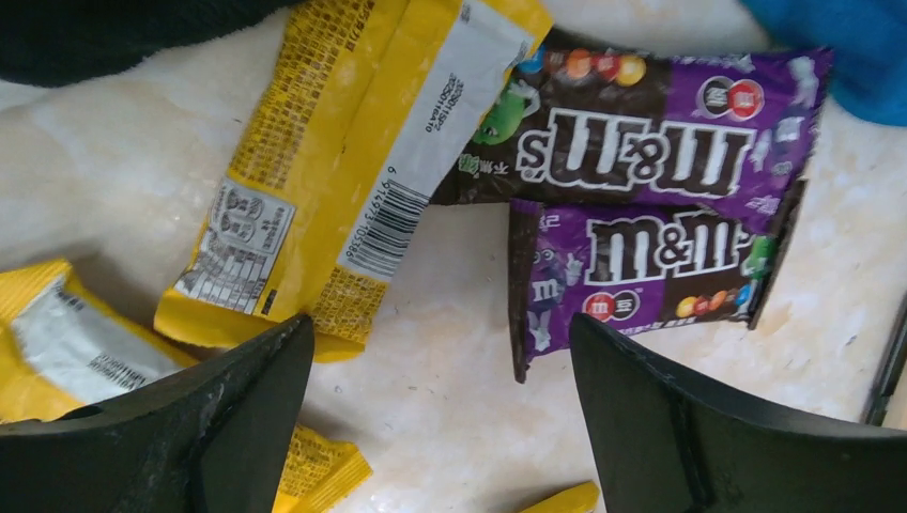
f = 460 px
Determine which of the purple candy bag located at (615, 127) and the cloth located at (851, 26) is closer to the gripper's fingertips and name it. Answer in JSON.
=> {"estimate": "purple candy bag"}
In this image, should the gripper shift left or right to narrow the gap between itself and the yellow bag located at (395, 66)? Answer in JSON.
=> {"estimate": "left"}
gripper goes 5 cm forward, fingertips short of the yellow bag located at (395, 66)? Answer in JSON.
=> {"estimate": false}
